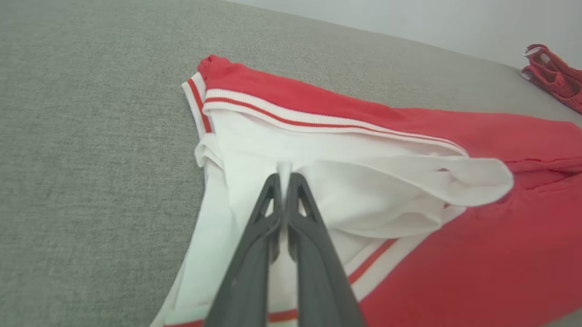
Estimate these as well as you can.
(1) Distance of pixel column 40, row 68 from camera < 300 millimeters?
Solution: yep
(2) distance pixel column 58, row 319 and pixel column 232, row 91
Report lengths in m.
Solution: 0.146 meters
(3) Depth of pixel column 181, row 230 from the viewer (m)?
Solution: 0.132 meters
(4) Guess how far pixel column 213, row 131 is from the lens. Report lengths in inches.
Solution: 6.5 inches
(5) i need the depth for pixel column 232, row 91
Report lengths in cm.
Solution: 17.8 centimeters
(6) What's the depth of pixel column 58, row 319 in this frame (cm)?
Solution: 9.7 centimeters
